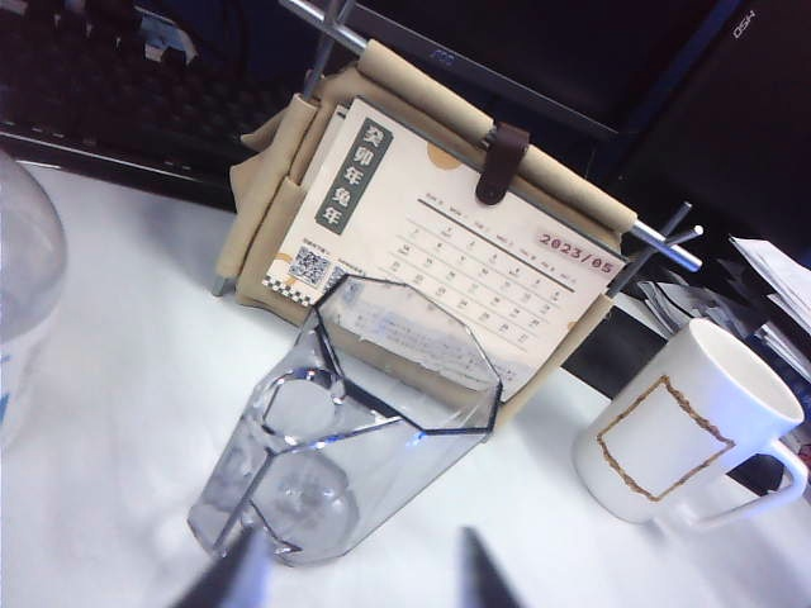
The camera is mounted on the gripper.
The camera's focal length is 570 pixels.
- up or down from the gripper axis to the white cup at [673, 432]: Down
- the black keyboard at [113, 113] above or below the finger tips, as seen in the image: Above
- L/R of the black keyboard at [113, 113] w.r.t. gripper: Left
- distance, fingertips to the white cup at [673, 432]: 0.30 m
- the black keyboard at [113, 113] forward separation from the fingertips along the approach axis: 0.31 m
